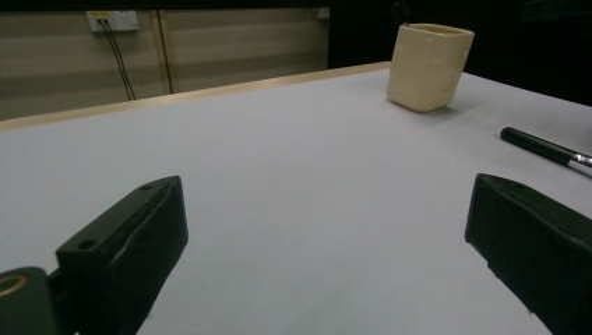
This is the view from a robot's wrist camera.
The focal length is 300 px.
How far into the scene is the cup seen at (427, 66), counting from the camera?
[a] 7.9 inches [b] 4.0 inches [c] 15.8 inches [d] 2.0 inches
[c]
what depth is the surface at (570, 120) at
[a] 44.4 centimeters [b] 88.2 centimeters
[a]
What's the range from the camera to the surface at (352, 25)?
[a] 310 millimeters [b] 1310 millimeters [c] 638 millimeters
[b]
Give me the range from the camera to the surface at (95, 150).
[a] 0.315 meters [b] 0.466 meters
[a]
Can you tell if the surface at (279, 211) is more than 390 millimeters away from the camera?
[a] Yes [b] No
[b]
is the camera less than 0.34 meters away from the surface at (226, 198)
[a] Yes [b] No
[a]
